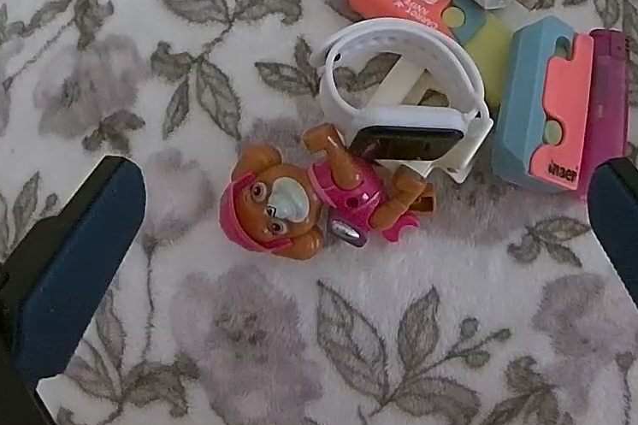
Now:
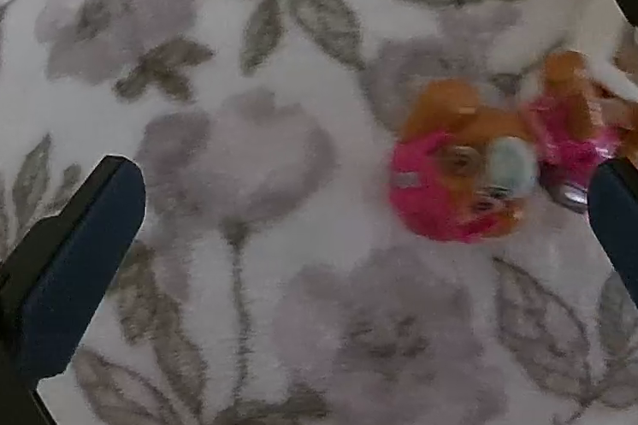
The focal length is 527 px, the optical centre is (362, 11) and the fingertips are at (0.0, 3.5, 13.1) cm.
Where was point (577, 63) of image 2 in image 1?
[332, 133]
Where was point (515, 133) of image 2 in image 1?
[292, 176]
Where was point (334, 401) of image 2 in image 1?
[203, 368]
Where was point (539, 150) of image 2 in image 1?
[315, 192]
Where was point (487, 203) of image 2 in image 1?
[275, 228]
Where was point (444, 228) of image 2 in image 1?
[255, 246]
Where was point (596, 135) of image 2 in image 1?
[357, 185]
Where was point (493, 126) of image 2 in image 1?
[281, 172]
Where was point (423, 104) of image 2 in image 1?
[244, 158]
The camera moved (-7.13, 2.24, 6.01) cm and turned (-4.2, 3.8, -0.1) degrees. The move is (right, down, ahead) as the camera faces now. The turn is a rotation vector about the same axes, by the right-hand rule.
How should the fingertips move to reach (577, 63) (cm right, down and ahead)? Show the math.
Match in image 1: (332, 133)
Lens distortion: noticeable, but triangulation still works here
Without the rotation = (332, 133) rotated by (4.2, -3.8, 0.1) degrees = (297, 93)
Shift in x = 297 - 577 = -280 px
Pixels from centre = 297 - 362 = -65 px
Depth = (focal length * move right - pixels from centre * move ahead) / shift = (527 * (-7.13) - (-65) * 6.01) / (-280) = (-3757.51 - (-390.65)) / (-280) = -3366.86 / (-280) = 12.0 cm
Right of the camera: about 5.2 cm
Down from the camera: about 1.3 cm
Offset = (right, down, depth) - fingertips = (5.2, 1.3, 12.0) - (0.0, 3.5, 13.1) = (5.2, -2.2, -1.1) cm
Between the fingers? no
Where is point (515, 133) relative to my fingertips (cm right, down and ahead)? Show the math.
Match in image 1: (292, 176)
Lens distortion: small
Without the rotation = (292, 176) rotated by (4.2, -3.8, 0.1) degrees = (258, 136)
Shift in x = 258 - 515 = -257 px
Pixels from centre = 258 - 362 = -104 px
Depth = (focal length * move right - pixels from centre * move ahead) / shift = (527 * (-7.13) - (-104) * 6.01) / (-257) = (-3757.51 - (-625.04)) / (-257) = -3132.47 / (-257) = 12.2 cm
Right of the camera: about 3.7 cm
Down from the camera: about 3.0 cm
Offset = (right, down, depth) - fingertips = (3.7, 3.0, 12.2) - (0.0, 3.5, 13.1) = (3.7, -0.5, -0.9) cm
Between the fingers? maybe
